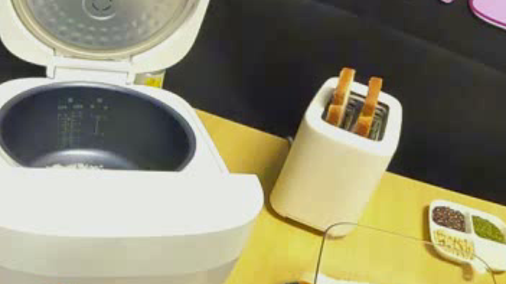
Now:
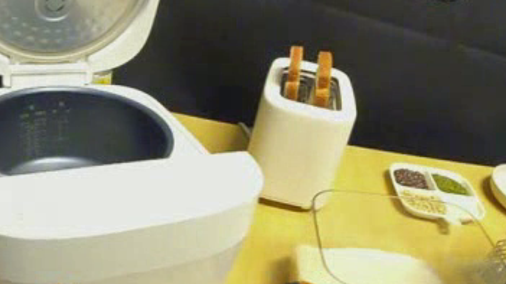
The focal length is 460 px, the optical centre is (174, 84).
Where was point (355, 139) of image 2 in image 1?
[396, 169]
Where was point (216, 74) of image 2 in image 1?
[274, 84]
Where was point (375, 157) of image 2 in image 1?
[418, 190]
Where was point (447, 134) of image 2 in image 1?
[499, 174]
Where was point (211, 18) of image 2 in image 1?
[276, 28]
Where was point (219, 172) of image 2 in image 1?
[226, 192]
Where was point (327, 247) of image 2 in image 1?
[338, 277]
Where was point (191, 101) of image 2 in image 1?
[244, 109]
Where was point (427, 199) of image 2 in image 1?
[459, 242]
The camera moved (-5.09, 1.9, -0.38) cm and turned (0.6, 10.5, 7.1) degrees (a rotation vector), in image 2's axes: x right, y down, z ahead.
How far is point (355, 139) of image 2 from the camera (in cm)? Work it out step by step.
Same point in image 1: (396, 169)
Lens distortion: too large to triangulate
Estimated depth ≈ 83.7 cm
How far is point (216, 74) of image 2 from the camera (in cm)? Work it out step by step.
Same point in image 1: (274, 84)
Lens distortion: small
With the camera's turn undone = (274, 84) rotated by (-0.6, -10.5, -7.1) degrees = (188, 82)
Parallax in x = 188 - 216 = -28 px
Pixels from centre = 188 - 174 = 14 px
Depth = (focal length * move right - pixels from centre * move ahead) / parallax = (460 * (-5.09) - 14 * (-0.38)) / (-28) = (-2341.4 - (-5.32)) / (-28) = -2336.08 / (-28) = 83.4 cm
